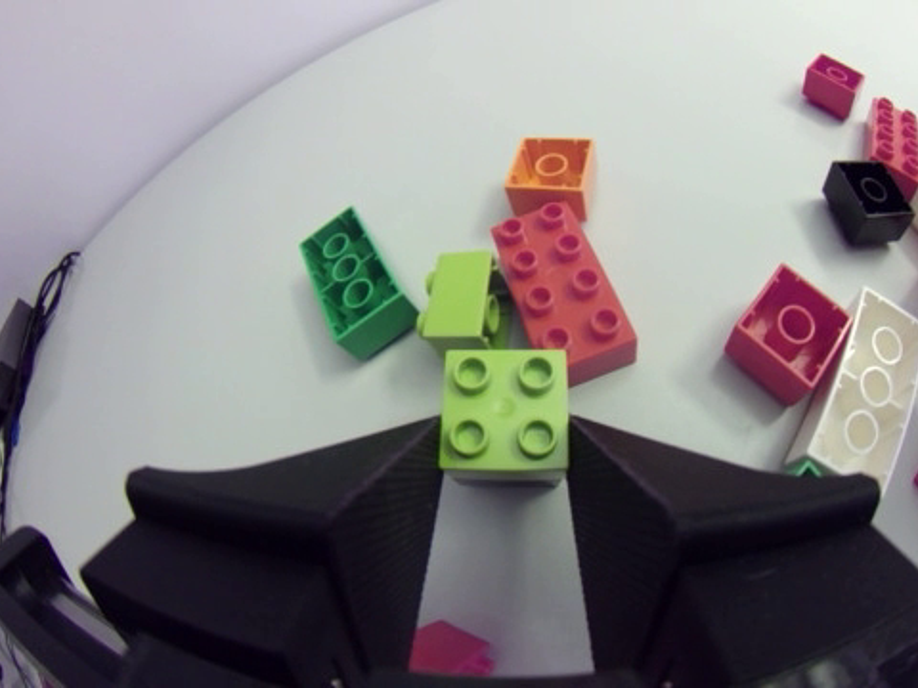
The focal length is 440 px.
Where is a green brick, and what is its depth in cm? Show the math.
Position in the image: (505, 385)
Endpoints: (503, 350), (503, 480)
Apparent size = 480 − 350 = 130 px
Actual size ≈ 3.4 cm
Distance = focal length × actual size / apparent size = 440 × 3.4 / 130 = 11.5 cm
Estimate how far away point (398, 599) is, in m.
0.065
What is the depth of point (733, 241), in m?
0.154
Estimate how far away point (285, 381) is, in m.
0.177
